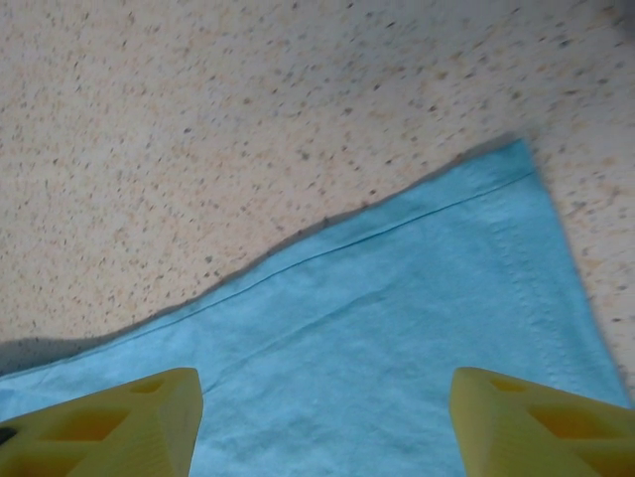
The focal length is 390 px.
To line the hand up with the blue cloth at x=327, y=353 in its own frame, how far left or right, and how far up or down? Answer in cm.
Right by 0.3 cm and down by 6.0 cm
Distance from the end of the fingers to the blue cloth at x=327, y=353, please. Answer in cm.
Roughly 9.8 cm
